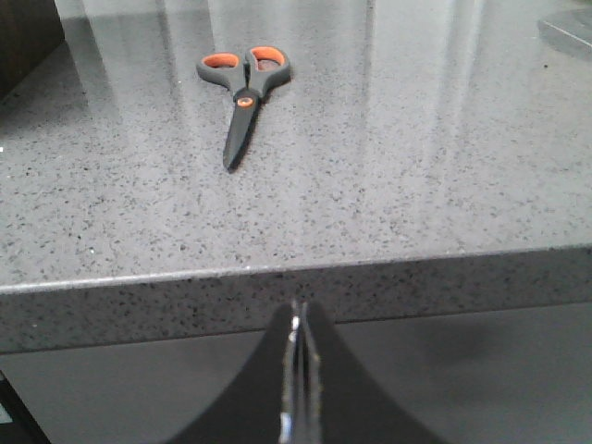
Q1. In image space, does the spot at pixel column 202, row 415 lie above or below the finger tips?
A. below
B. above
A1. A

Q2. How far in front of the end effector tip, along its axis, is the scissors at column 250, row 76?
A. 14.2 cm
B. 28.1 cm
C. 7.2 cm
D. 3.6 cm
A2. B

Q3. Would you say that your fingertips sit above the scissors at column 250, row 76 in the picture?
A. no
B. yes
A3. A

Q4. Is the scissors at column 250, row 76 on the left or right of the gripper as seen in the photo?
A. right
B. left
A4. B

